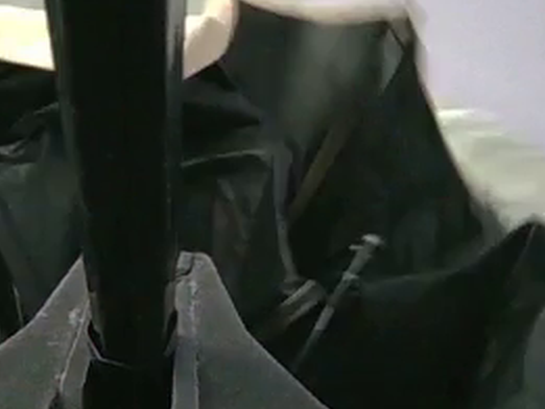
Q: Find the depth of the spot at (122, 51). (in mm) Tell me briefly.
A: 62 mm.
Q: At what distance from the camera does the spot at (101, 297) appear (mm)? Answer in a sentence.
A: The depth is 93 mm.
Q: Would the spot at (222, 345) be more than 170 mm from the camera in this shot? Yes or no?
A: no
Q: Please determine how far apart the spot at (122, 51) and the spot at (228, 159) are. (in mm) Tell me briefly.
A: Roughly 233 mm.
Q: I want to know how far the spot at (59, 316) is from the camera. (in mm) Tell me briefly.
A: Somewhere near 110 mm.
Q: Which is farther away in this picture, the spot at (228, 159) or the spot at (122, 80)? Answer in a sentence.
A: The spot at (228, 159) is farther.
